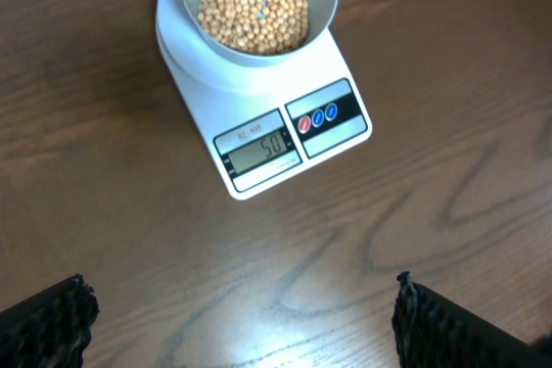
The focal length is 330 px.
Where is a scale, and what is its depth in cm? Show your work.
Position in the image: (280, 116)
Opposite edges: (188, 106), (331, 37)
Apparent size = sqrt((331 - 188)**2 + (106 - 37)**2) = 159 px
Actual size ~ 15.0 cm
Depth = focal length * actual size / apparent size = 330 * 15.0 / 159 = 31.1 cm
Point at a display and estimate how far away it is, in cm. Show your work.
Position in the image: (267, 147)
Opposite edges: (232, 164), (283, 140)
Apparent size = sqrt((283 - 232)**2 + (164 - 140)**2) = 56 px
Actual size ~ 5.3 cm
Depth = focal length * actual size / apparent size = 330 * 5.3 / 56 = 31.2 cm
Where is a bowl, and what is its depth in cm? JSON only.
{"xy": [237, 59], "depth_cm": 25.6}
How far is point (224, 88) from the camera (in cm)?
28.5
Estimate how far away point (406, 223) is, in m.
0.333
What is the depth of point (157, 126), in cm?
31.2
